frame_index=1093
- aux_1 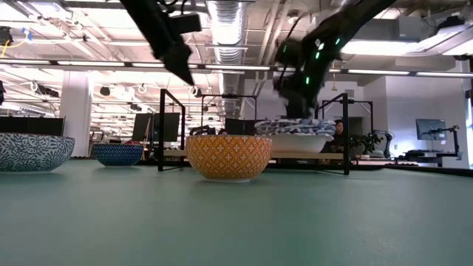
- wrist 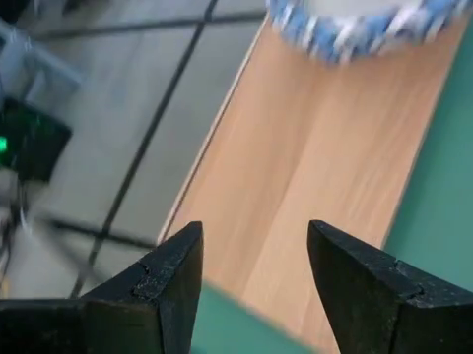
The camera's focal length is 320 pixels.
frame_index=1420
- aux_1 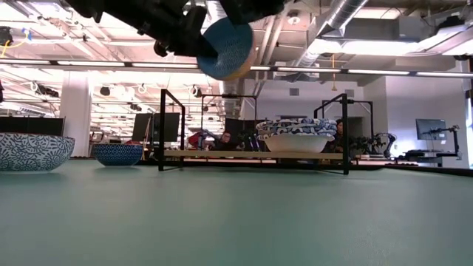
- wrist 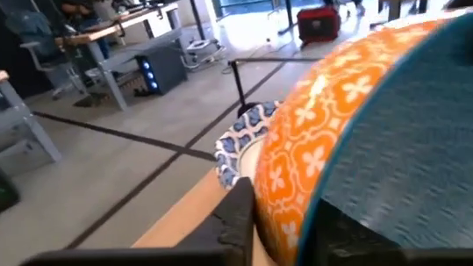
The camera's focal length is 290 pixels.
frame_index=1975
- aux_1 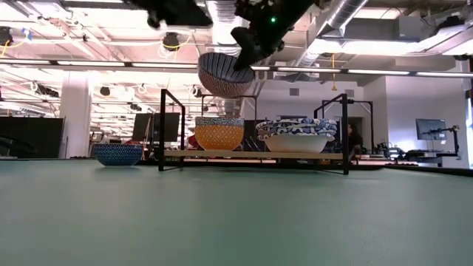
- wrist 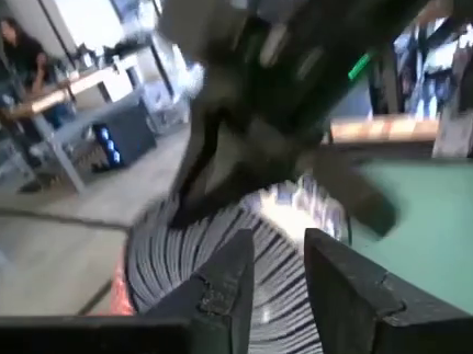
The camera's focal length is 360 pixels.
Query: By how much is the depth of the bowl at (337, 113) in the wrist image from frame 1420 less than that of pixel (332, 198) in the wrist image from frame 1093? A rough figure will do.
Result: 0.19m
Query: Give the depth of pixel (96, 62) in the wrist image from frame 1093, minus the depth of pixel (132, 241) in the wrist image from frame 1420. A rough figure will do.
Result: 0.99m
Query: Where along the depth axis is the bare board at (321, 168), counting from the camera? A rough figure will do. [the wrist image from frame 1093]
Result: 0.28m
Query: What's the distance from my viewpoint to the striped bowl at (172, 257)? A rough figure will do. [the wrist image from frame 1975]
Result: 0.23m
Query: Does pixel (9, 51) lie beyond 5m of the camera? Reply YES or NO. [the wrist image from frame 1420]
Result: NO
